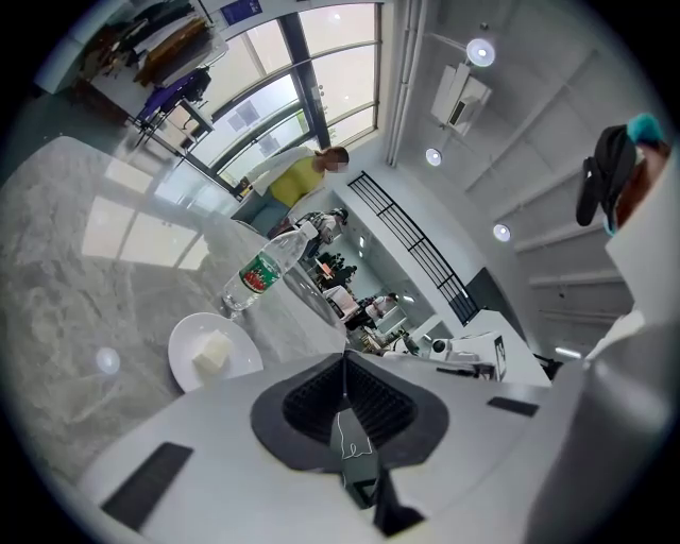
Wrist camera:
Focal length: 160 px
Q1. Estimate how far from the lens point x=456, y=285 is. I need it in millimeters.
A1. 4514 millimeters.

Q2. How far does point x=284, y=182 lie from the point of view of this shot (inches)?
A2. 50.8 inches.

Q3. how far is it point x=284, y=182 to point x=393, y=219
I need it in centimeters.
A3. 421.9 centimeters.

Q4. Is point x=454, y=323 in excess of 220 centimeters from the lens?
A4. Yes.

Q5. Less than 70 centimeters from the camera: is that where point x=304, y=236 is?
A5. Yes.

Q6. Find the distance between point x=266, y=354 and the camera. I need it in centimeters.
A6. 29.6 centimeters.

